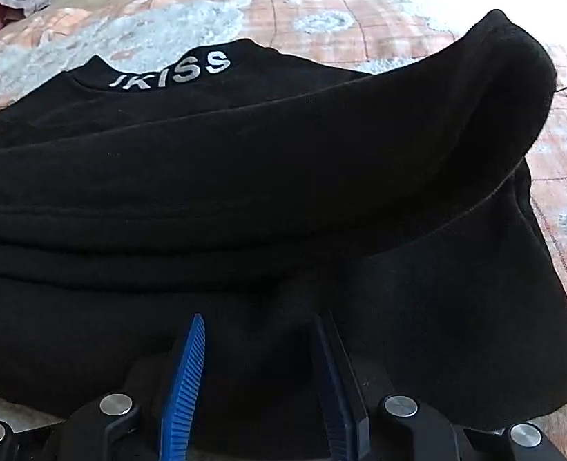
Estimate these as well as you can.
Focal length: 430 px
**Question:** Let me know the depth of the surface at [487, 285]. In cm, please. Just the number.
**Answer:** 12.7

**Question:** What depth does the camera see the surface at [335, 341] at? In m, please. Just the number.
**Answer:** 0.100

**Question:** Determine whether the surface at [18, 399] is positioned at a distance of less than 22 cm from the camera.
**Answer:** Yes.

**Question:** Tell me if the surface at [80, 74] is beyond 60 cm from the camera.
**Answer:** No.

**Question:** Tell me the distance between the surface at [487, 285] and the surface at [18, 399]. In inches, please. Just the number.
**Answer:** 6.7

